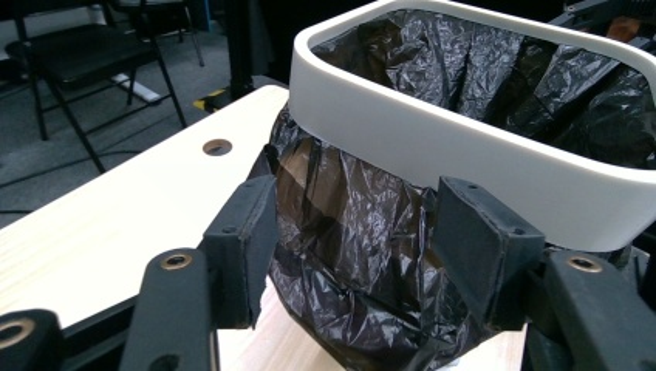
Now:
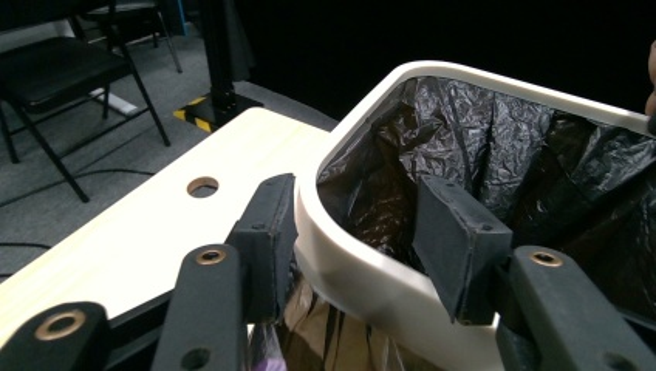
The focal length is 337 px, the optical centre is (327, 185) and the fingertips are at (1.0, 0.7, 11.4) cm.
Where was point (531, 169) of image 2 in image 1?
[501, 87]
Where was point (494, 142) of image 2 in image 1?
[470, 64]
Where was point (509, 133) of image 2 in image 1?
[484, 56]
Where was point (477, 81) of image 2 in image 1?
[458, 13]
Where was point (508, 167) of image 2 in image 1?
[481, 85]
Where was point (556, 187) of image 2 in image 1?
[523, 103]
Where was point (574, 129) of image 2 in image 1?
[542, 53]
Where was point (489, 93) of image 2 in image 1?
[469, 24]
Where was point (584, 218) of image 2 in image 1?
[545, 129]
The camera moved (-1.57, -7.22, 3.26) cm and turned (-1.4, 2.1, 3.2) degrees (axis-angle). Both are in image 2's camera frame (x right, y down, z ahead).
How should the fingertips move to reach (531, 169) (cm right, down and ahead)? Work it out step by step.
Match in image 1: (501, 87)
Lens distortion: small
Corrected for the turn = (501, 87) rotated by (1.4, -2.1, -3.2) degrees = (481, 71)
Disparity in y = 71 - 169 = -98 px
Pixels from centre = 71 - 185 = -114 px
Depth = (focal length * move down - pixels from centre * move ahead) / disparity = (337 * (-7.22) - (-114) * 3.26) / (-98) = (-2433.14 - (-371.64)) / (-98) = -2061.5 / (-98) = 21.0 cm
Right of the camera = (x - centre x) * depth / focal length = (531 - 327) * 21.0 / 337 = 12.7 cm
Down from the camera = (y - centre y) * depth / focal length = (169 - 185) * 21.0 / 337 = -1.0 cm
Offset = (right, down, depth) - fingertips = (12.7, -1.0, 21.0) - (1.0, 0.7, 11.4) = (11.7, -1.7, 9.6) cm
Would closing now pinch that exact spot? no
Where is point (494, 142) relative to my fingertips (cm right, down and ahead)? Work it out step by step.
Match in image 1: (470, 64)
Lens distortion: small
Corrected for the turn = (470, 64) rotated by (1.4, -2.1, -3.2) degrees = (450, 49)
Disparity in y = 49 - 142 = -93 px
Pixels from centre = 49 - 185 = -136 px
Depth = (focal length * move down - pixels from centre * move ahead) / disparity = (337 * (-7.22) - (-136) * 3.26) / (-93) = (-2433.14 - (-443.36)) / (-93) = -1989.78 / (-93) = 21.4 cm
Right of the camera = (x - centre x) * depth / focal length = (494 - 327) * 21.4 / 337 = 10.6 cm
Down from the camera = (y - centre y) * depth / focal length = (142 - 185) * 21.4 / 337 = -2.7 cm
Offset = (right, down, depth) - fingertips = (10.6, -2.7, 21.4) - (1.0, 0.7, 11.4) = (9.6, -3.4, 10.0) cm
Would closing now pinch that exact spot? no
